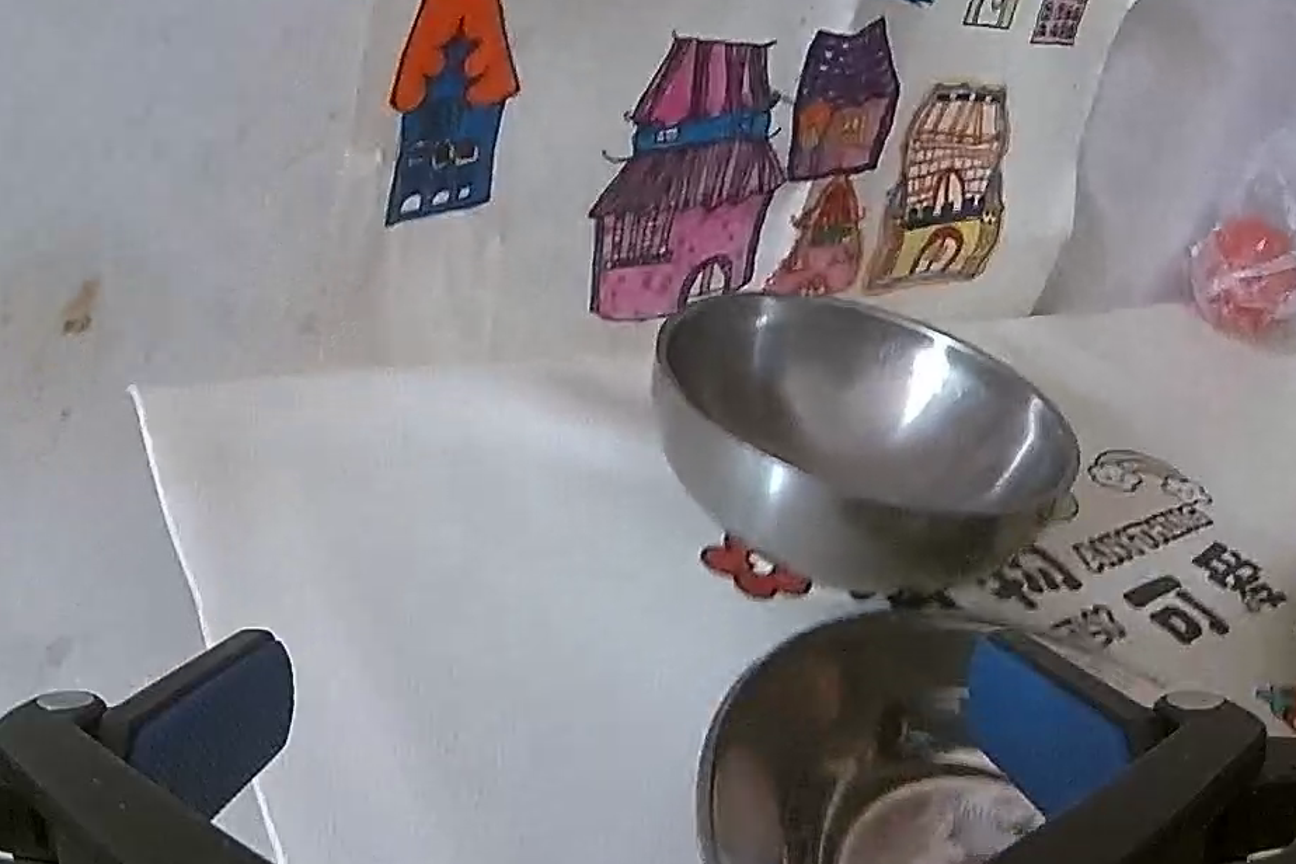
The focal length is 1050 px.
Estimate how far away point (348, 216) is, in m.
0.33
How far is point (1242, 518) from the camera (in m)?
0.38
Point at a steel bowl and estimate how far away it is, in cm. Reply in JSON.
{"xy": [880, 456], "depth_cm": 32.7}
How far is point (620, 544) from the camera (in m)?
0.30
